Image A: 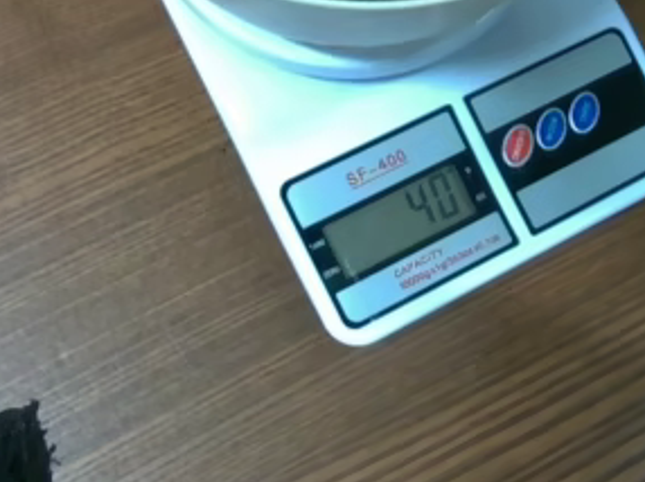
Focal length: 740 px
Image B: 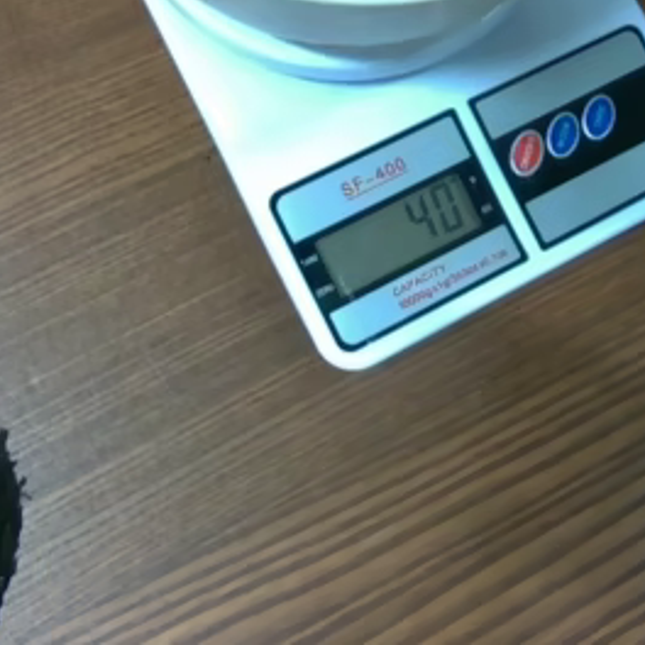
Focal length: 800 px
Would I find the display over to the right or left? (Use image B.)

right

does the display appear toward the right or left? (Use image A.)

right

